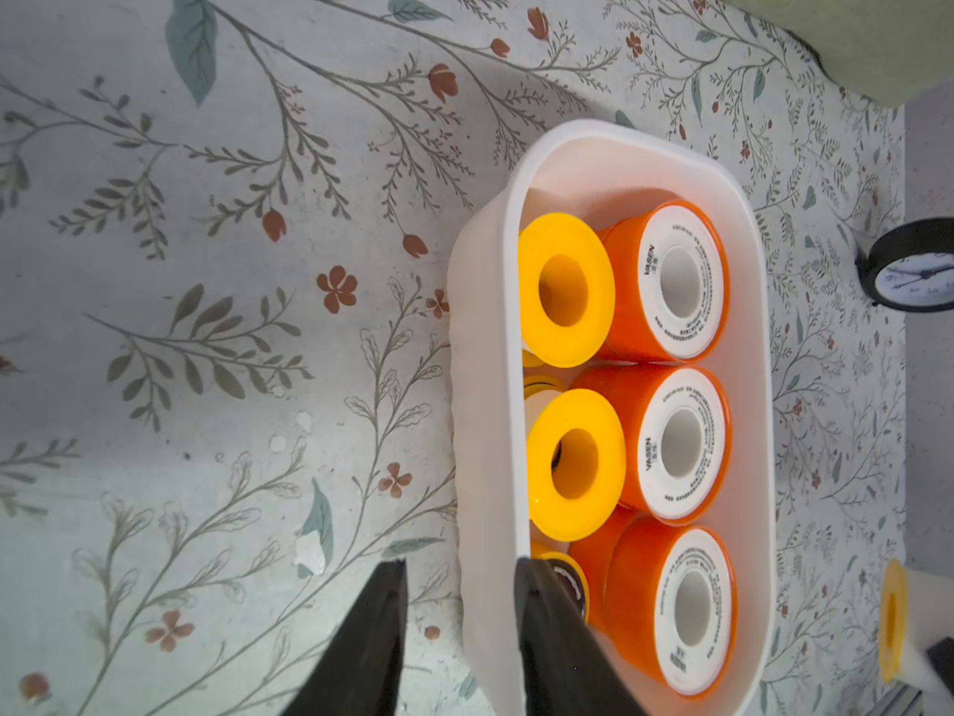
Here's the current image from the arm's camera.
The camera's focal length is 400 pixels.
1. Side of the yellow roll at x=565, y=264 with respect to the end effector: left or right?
Right
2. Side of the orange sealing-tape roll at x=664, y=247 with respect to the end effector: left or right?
Right
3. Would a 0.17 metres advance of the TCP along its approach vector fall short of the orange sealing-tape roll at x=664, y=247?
No
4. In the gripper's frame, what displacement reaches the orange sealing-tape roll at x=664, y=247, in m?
0.088 metres right, 0.046 metres up, 0.123 metres forward
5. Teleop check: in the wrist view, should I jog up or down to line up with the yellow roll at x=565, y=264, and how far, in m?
0.044 metres up
